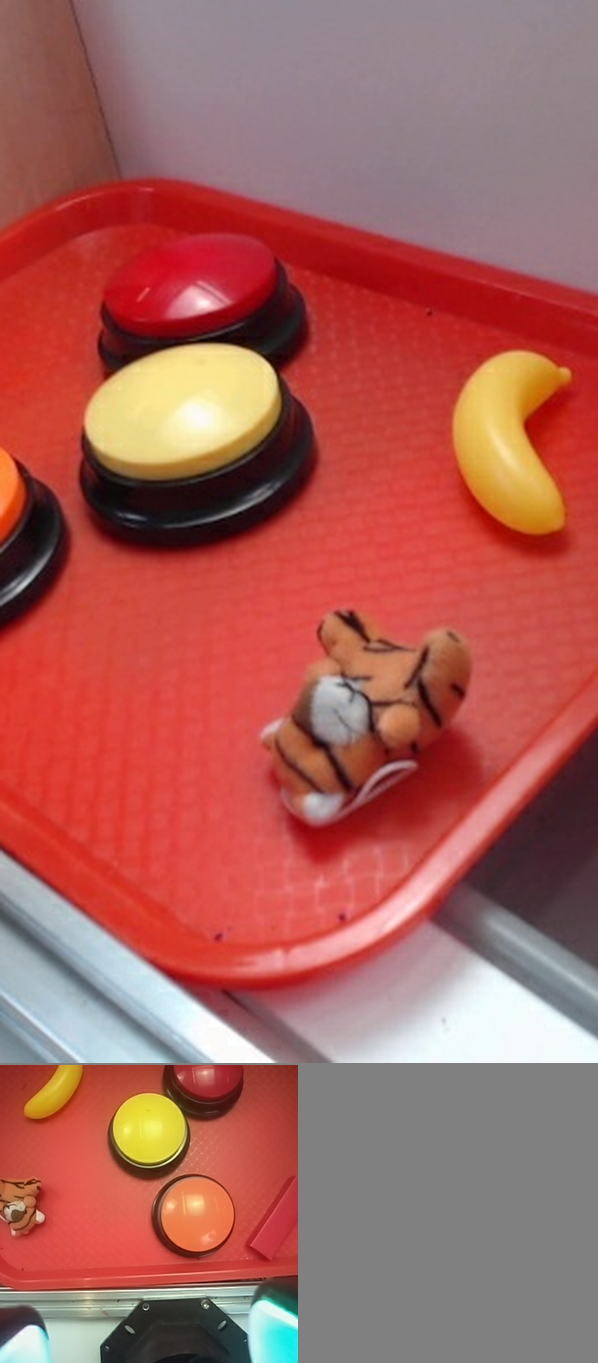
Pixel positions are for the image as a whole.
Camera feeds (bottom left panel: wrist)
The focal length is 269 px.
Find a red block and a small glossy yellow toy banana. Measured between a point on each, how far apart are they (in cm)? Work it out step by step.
Red block: at (281, 1216), depth: about 29.4 cm
Small glossy yellow toy banana: at (53, 1083), depth: about 28.6 cm
Gap in the image plane: about 29.0 cm
Depth gap = 29.4 - 28.6 = 0.8 cm
Total distance = sqrt(gap in the image plane^2 + depth gap^2) = sqrt(29.0^2 + 0.8^2) = 29.0 cm
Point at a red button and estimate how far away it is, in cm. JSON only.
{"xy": [206, 1071], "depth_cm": 27.1}
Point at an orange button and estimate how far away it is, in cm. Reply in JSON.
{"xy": [196, 1214], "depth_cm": 26.9}
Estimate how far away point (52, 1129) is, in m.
0.301
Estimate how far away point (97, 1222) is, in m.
0.298
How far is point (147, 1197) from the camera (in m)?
0.300
